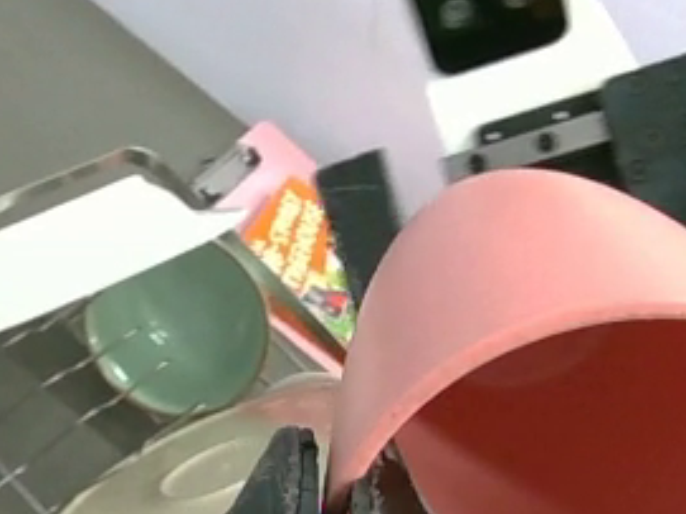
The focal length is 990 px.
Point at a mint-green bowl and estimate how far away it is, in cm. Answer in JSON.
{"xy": [178, 335], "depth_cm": 64.8}
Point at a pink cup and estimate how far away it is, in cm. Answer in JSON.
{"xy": [679, 467], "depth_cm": 16.9}
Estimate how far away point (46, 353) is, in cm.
64.8
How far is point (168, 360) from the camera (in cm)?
64.3
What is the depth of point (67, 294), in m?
0.447
